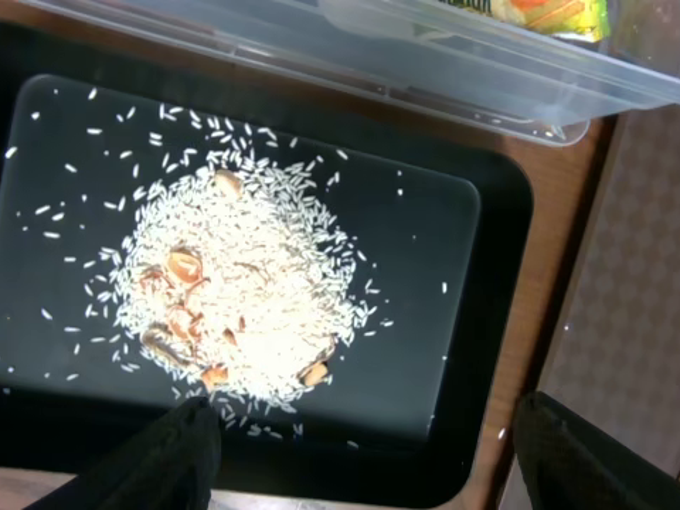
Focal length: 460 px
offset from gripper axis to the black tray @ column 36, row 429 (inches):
left: 6.4, down: 4.2
